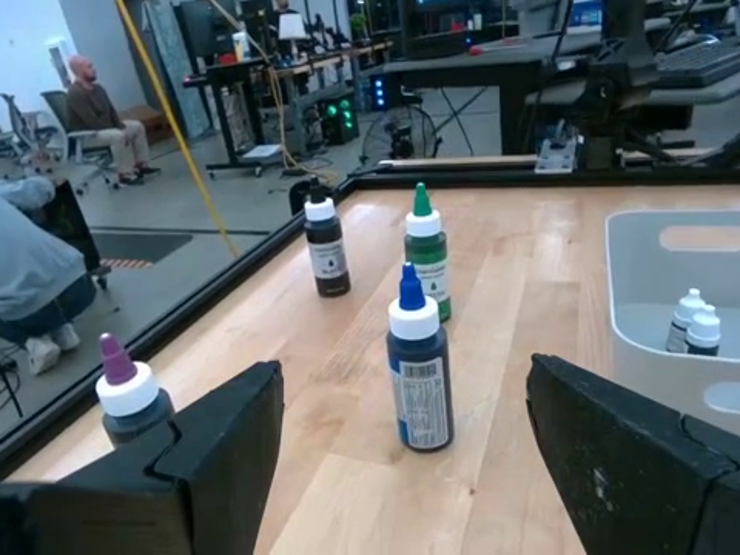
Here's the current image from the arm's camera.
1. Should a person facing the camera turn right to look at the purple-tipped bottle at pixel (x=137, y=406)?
yes
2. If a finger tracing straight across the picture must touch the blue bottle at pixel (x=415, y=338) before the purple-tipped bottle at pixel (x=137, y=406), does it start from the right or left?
right
